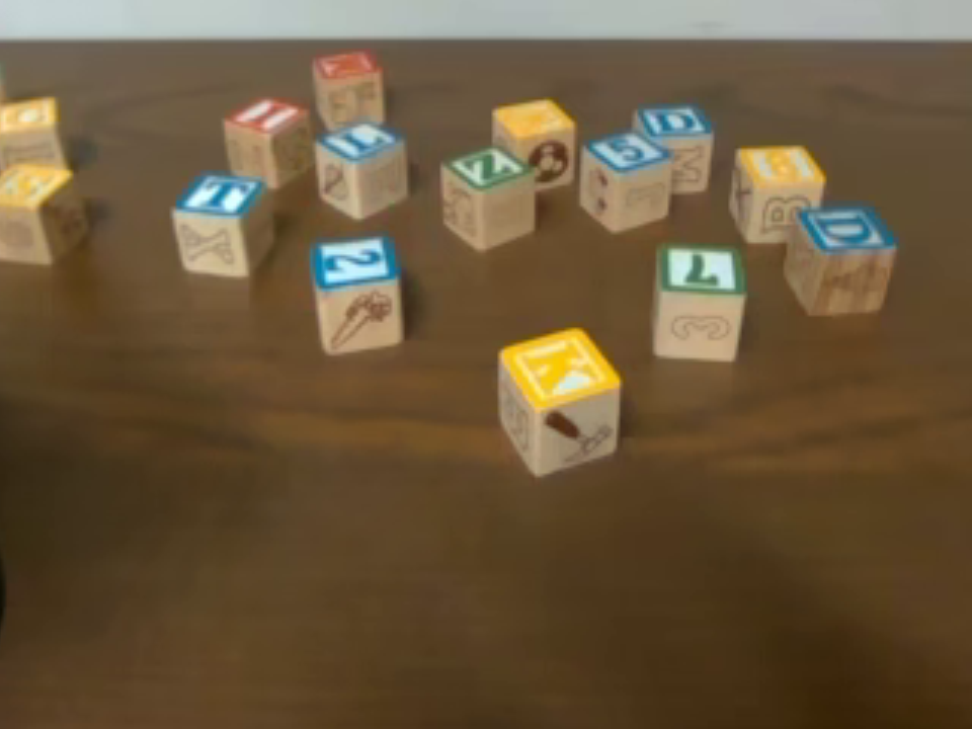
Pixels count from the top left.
If this image were rotated 180 degrees, which side of the gripper would the cube @ (839, 262) be on, right or left? Answer: Left.
Which would be the incorrect pick if the instruction was 'take the one on the left in this view', the cube @ (839, 262) or the block @ (557, 372)? Answer: The cube.
Rejecting the object shown higher in the frame, which of the block @ (557, 372) or the cube @ (839, 262) would be chosen? Answer: The block.
